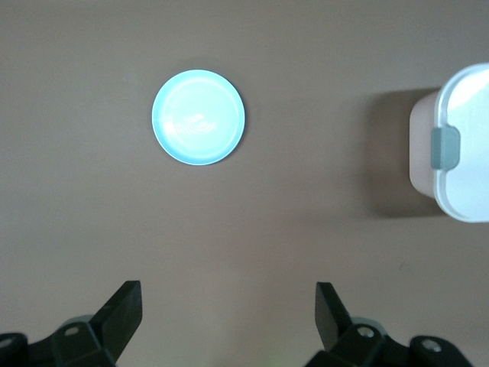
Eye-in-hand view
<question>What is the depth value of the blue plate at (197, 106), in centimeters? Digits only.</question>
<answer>59.3</answer>
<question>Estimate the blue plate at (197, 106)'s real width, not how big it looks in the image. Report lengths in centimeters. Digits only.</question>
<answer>18.3</answer>
